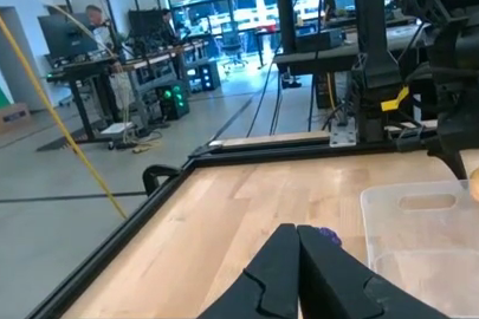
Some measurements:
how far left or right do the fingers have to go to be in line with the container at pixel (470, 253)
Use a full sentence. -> To line the gripper up with the container at pixel (470, 253), it needs to move 206 millimeters to the right.
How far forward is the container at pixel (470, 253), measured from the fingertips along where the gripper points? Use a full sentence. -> Projected onto the approach axis, the distance from the fingertips to the container at pixel (470, 253) comes to 256 millimeters.
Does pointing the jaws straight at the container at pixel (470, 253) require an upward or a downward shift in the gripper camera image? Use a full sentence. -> To aim directly at the container at pixel (470, 253), the end effector must shift, in its own camera frame, down.
